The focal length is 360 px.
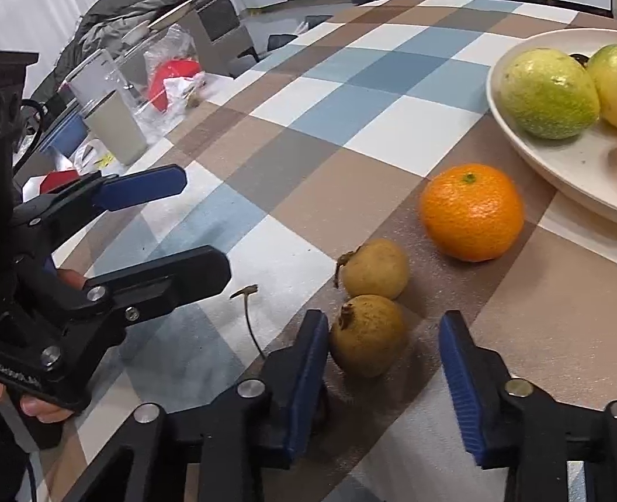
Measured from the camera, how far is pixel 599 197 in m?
0.097

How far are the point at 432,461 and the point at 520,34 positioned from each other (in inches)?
12.96

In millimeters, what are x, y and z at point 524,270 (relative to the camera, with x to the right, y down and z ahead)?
(86, 9, 125)

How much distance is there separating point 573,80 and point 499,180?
0.229 ft

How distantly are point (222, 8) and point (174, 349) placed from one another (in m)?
1.791

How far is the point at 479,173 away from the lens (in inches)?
4.77

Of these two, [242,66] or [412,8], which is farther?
[242,66]

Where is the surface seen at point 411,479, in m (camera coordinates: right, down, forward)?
(0.031, 0.079, 0.101)

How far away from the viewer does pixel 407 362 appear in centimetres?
12.6

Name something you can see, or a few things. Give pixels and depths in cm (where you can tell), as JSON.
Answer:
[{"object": "oval plate", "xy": [588, 185]}, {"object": "loose stem", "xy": [248, 317], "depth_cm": 17.1}]

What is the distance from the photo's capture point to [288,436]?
71mm

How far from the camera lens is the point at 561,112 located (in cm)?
12.5

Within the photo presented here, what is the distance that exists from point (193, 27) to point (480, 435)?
134.3cm

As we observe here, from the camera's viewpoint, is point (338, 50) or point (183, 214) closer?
point (183, 214)

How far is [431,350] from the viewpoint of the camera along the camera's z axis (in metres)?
0.125

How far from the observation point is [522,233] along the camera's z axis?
0.135 meters

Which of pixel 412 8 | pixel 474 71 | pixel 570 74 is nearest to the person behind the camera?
pixel 570 74

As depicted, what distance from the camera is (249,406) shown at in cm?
7.6
